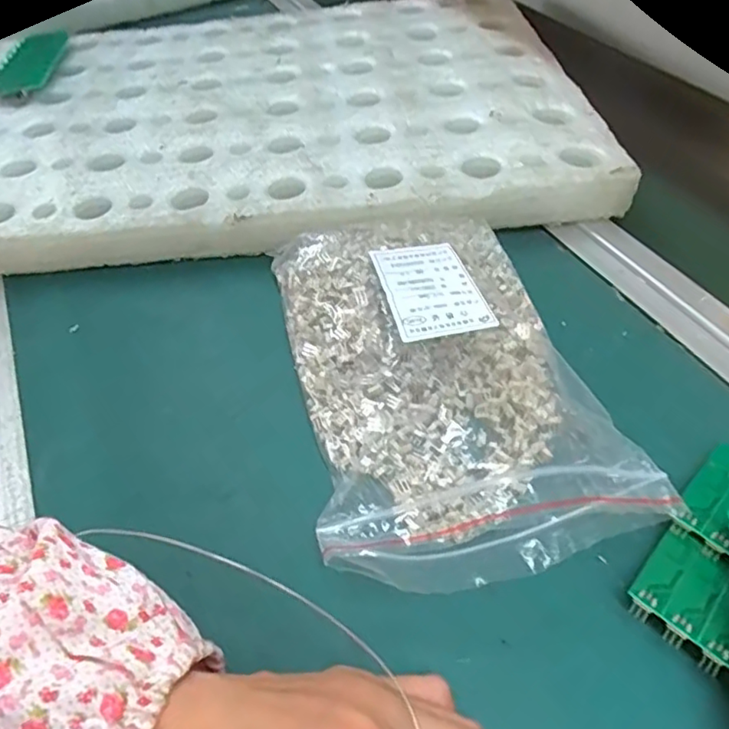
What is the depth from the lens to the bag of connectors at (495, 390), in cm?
32.6
